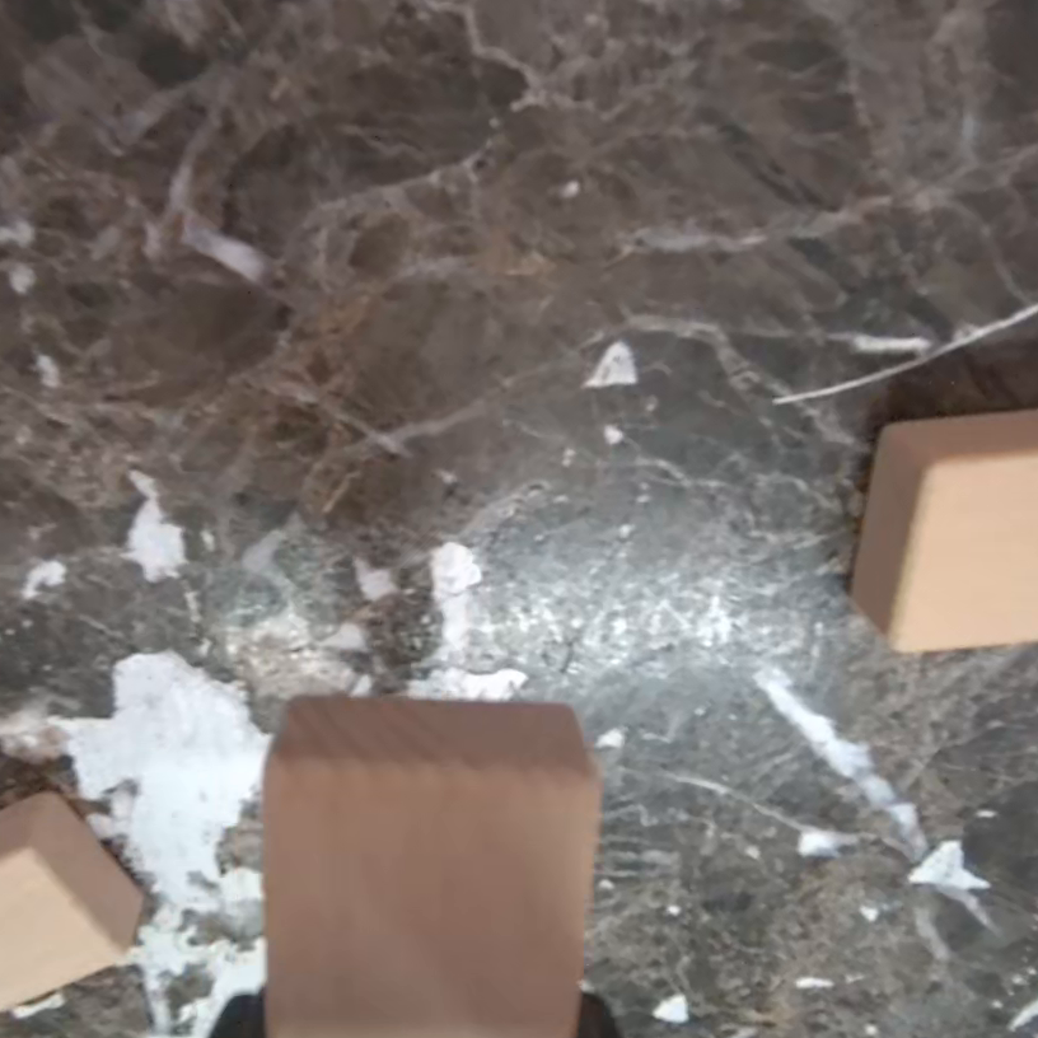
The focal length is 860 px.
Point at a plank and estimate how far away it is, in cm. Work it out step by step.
Location: (454, 831)
Edge pixels: (266, 1010), (576, 1010)
Size in pixels = 576 − 266 = 310 px
Actual size ≈ 3.0 cm
Depth = focal length × actual size ÷ size in pixels = 860 × 3.0 ÷ 310 = 8.3 cm
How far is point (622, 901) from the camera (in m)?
0.17
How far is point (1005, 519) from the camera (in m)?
0.12
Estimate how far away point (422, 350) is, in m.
0.12
